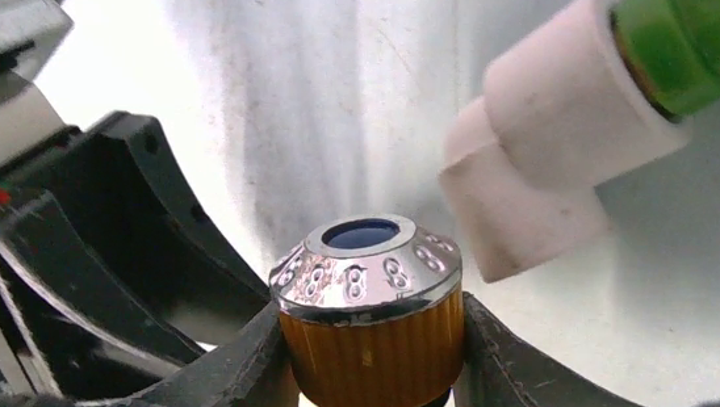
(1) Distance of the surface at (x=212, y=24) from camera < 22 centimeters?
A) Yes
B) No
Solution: B)
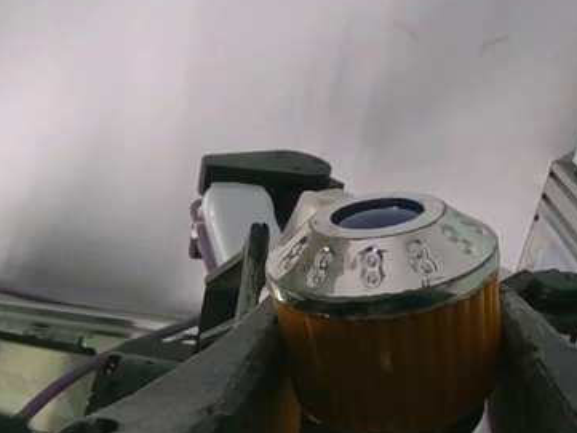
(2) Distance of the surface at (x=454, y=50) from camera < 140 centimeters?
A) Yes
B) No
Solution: A)
